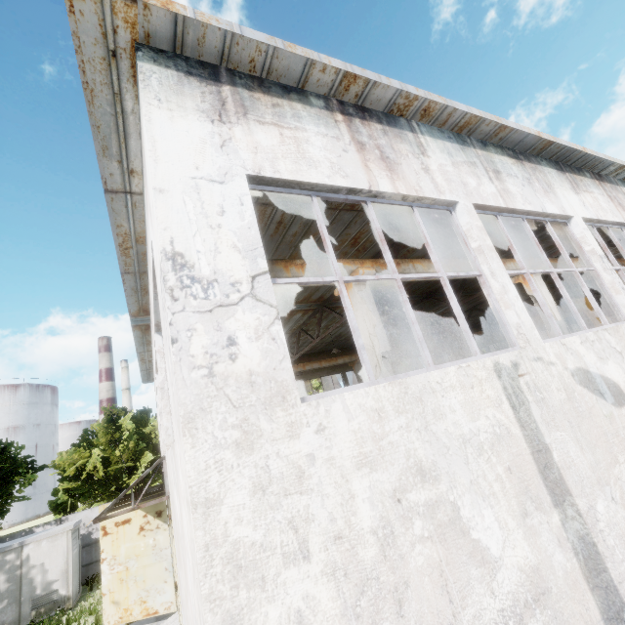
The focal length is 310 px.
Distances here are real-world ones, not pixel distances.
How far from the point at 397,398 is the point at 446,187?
4.02 metres

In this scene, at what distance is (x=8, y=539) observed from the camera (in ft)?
55.9

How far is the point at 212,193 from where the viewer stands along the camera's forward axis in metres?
3.30

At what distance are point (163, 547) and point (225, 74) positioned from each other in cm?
1430

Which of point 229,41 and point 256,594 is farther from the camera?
point 229,41

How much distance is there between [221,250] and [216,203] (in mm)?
579

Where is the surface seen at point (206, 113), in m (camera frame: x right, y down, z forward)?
(-1.27, -2.38, 3.74)

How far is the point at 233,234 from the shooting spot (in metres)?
3.21

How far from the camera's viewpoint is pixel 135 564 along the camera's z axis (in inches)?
445

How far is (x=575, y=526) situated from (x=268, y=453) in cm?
371

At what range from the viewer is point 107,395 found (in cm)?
7544

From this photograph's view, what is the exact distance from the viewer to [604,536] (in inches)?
144

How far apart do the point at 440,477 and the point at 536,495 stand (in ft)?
4.47

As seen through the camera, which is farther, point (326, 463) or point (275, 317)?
point (275, 317)

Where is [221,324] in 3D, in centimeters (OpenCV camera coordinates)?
(-81, 11, 277)

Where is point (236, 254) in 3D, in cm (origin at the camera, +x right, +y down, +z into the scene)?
(-76, -58, 313)

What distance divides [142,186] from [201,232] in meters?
3.72

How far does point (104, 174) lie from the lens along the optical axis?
533cm

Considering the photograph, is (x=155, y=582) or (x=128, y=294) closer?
(x=128, y=294)

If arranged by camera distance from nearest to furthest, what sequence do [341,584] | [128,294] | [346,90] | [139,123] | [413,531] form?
[341,584] < [413,531] < [139,123] < [346,90] < [128,294]

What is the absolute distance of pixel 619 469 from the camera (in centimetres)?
426

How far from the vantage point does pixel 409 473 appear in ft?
9.68

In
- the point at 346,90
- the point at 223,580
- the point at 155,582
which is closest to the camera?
the point at 223,580
